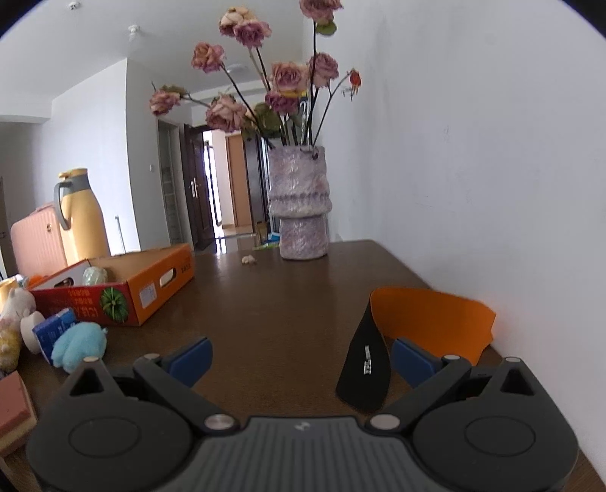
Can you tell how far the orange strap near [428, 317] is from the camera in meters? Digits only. 0.24
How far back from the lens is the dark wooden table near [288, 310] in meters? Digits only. 0.38
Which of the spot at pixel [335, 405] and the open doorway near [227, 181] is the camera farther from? open doorway near [227, 181]
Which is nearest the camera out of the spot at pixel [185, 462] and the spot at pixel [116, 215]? spot at pixel [185, 462]
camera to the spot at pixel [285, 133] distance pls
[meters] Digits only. 0.52
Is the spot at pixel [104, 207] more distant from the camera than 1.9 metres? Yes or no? yes
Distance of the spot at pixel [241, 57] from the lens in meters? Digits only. 2.83
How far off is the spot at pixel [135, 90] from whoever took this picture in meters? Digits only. 2.37
